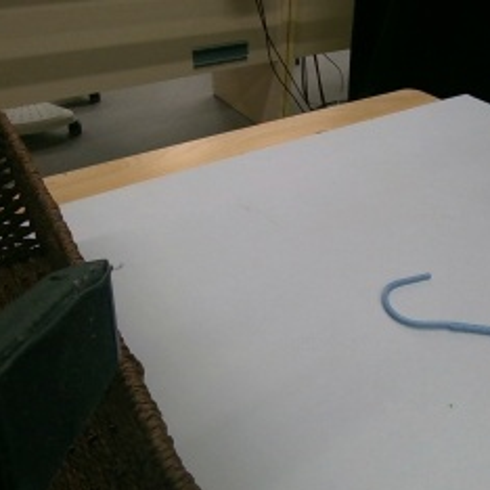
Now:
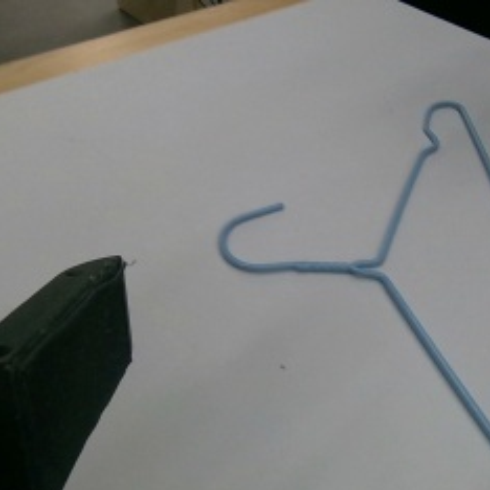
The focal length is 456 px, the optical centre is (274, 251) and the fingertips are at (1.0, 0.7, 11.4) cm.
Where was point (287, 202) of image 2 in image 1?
[433, 272]
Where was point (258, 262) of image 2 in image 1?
[418, 319]
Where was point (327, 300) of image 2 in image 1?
[480, 356]
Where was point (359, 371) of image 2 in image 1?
out of view
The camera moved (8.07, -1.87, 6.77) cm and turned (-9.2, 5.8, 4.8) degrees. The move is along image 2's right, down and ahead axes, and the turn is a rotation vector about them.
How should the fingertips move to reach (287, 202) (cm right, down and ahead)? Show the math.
Match in image 1: (433, 272)
Lens distortion: small
Without the rotation = (433, 272) rotated by (9.2, -5.8, -4.8) degrees = (382, 188)
Disparity in x = 382 - 287 = 95 px
Pixels from centre = 382 - 274 = 108 px
Depth = (focal length * move right - pixels from centre * move ahead) / disparity = (456 * 8.07 - 108 * 6.77) / 95 = (3679.92 - 731.16) / 95 = 2948.76 / 95 = 31.0 cm
Right of the camera = (x - centre x) * depth / focal length = (287 - 274) * 31.0 / 456 = 0.9 cm
Down from the camera = (y - centre y) * depth / focal length = (202 - 251) * 31.0 / 456 = -3.3 cm
From the fingertips = (right, down, depth) - fingertips = (0.9, -3.3, 31.0) - (1.0, 0.7, 11.4) = (-0.1, -4.0, 19.6) cm
Would the fingertips close on that exact spot? no
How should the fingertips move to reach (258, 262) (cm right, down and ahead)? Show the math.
Match in image 1: (418, 319)
Lens distortion: small
Without the rotation = (418, 319) rotated by (9.2, -5.8, -4.8) degrees = (370, 235)
Disparity in x = 370 - 258 = 112 px
Pixels from centre = 370 - 274 = 96 px
Depth = (focal length * move right - pixels from centre * move ahead) / disparity = (456 * 8.07 - 96 * 6.77) / 112 = (3679.92 - 649.92) / 112 = 3030 / 112 = 27.1 cm
Right of the camera = (x - centre x) * depth / focal length = (258 - 274) * 27.1 / 456 = -1.0 cm
Down from the camera = (y - centre y) * depth / focal length = (262 - 251) * 27.1 / 456 = 0.7 cm
From the fingertips = (right, down, depth) - fingertips = (-1.0, 0.7, 27.1) - (1.0, 0.7, 11.4) = (-2.0, 0.0, 15.7) cm
Would the fingertips close on that exact spot? no
